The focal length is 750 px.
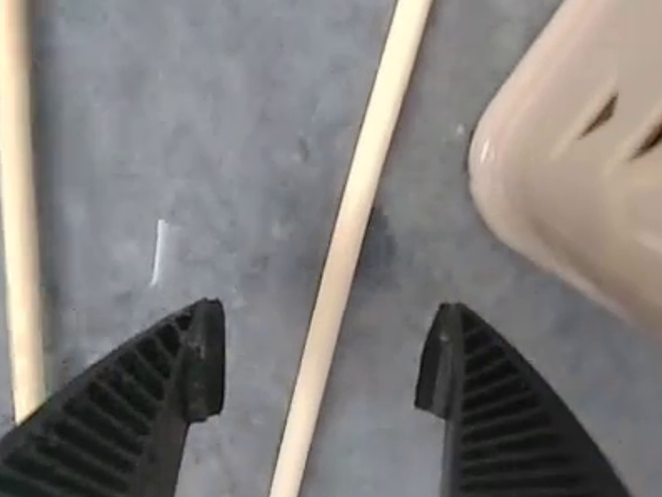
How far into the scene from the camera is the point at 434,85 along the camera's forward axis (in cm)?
13.9

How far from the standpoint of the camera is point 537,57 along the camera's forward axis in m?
0.136

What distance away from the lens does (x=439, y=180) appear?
0.472ft

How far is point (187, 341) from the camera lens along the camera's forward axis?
4.43 inches

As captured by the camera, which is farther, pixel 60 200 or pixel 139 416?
pixel 60 200

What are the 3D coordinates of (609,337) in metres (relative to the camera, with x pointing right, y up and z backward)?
(0.056, -0.018, -0.156)

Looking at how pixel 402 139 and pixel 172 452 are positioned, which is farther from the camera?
pixel 402 139

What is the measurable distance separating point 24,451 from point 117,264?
0.056 metres

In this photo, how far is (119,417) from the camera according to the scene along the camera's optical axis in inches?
3.89

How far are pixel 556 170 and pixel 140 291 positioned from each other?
3.09 inches

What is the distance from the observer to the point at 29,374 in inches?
5.61

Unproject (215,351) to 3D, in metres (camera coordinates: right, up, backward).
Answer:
(-0.018, -0.016, -0.120)

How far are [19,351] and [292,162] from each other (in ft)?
0.205

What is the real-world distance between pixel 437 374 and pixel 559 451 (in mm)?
23

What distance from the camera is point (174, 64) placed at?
5.22 inches

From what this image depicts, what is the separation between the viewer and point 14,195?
13.3 centimetres

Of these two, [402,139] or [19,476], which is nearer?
[19,476]

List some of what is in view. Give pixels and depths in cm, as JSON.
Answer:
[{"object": "grey mat", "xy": [190, 22], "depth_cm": 13.1}]
